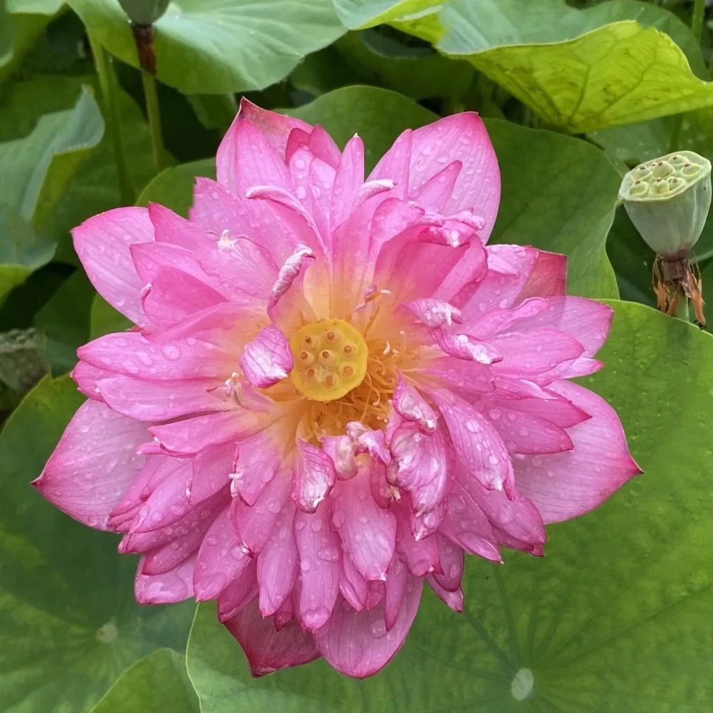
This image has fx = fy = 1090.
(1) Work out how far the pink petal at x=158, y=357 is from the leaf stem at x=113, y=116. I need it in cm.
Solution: around 20.3cm
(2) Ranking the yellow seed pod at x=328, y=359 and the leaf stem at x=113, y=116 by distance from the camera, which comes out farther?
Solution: the leaf stem
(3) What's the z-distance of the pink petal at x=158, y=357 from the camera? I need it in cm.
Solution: around 33.6cm
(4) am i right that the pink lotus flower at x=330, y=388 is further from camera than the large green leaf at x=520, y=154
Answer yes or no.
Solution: no
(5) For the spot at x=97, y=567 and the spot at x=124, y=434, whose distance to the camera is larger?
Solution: the spot at x=97, y=567
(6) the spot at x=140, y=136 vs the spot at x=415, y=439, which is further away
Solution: the spot at x=140, y=136
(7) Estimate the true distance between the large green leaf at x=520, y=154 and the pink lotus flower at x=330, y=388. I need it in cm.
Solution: around 15.9cm
